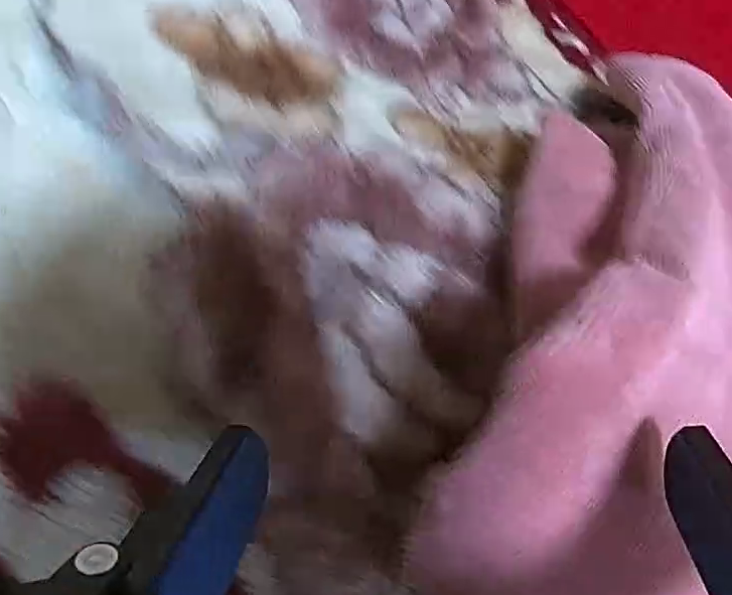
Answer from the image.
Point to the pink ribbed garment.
(696,383)
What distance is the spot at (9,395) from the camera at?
114 mm
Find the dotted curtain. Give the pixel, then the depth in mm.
not in view
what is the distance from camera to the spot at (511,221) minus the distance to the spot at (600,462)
87 mm
